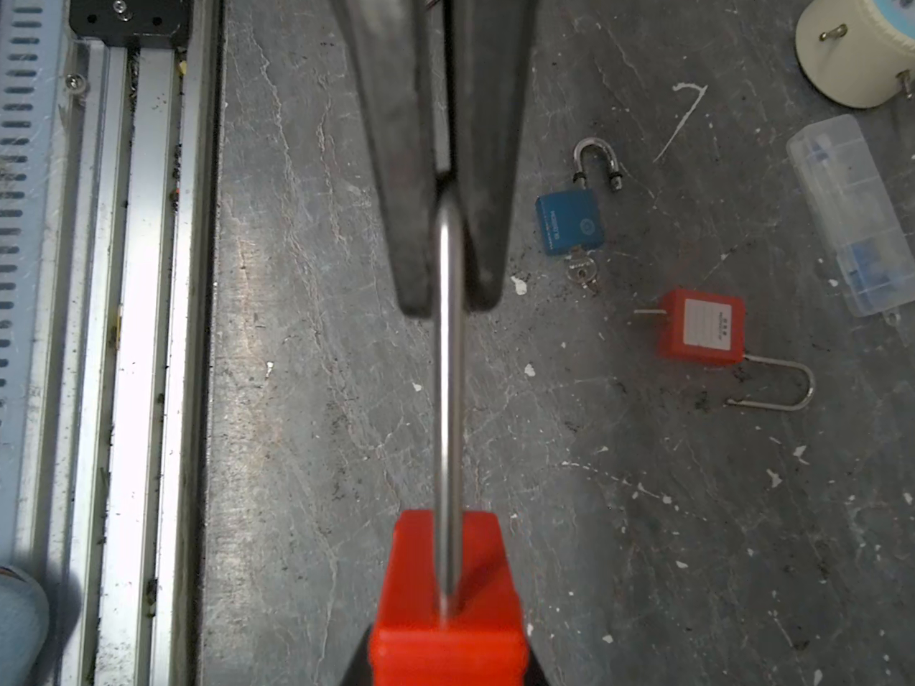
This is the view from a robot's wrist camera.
Question: If the clock rolls and bumps the blue padlock, does the blue padlock get pushed left or right as the camera sees it?
Answer: Left.

Question: A hand sweeping in sideways from the right side of the frame would come level with which one first, the clock or the blue padlock?
Answer: The clock.

